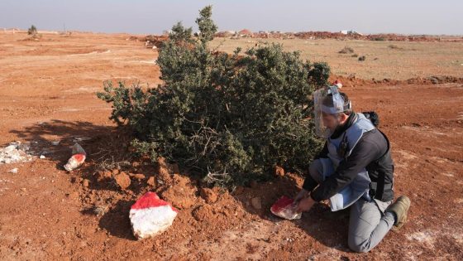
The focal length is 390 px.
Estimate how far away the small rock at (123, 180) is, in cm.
412.9
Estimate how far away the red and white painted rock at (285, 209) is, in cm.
381.4
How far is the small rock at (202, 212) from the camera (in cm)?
378.3
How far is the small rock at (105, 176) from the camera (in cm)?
432.4
